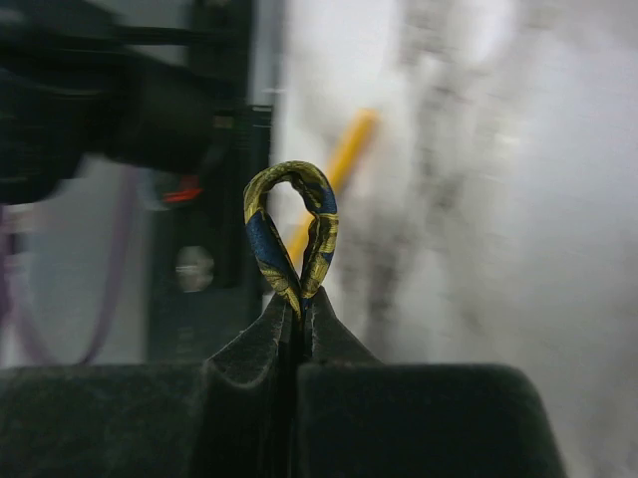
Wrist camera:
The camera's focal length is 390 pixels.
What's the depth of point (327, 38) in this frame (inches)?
roughly 8.0 inches
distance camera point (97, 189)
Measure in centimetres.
roughly 40.8 centimetres
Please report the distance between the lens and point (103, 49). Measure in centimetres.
roughly 16.4 centimetres
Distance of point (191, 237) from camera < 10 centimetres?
no
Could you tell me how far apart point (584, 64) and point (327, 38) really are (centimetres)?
roughly 12.3 centimetres
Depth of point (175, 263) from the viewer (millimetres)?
roughly 288 millimetres
